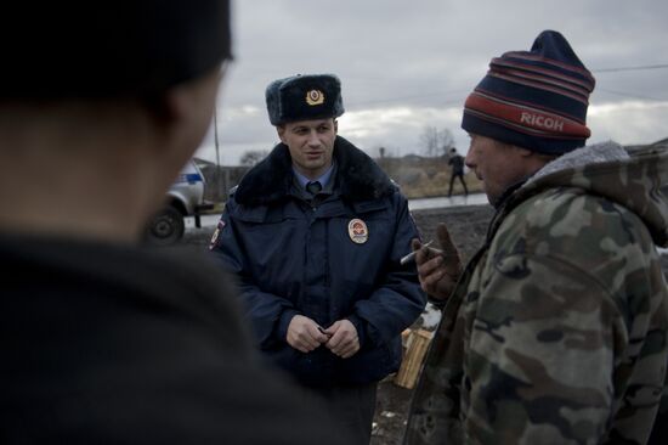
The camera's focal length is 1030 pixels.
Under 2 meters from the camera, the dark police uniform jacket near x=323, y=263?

No

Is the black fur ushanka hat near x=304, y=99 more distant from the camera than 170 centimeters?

Yes

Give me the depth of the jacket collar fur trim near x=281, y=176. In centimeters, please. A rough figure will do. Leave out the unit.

308

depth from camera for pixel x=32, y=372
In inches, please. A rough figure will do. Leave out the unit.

57

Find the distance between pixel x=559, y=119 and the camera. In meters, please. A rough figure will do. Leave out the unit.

2.38

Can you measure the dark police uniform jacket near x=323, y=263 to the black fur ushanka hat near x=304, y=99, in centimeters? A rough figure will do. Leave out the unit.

52

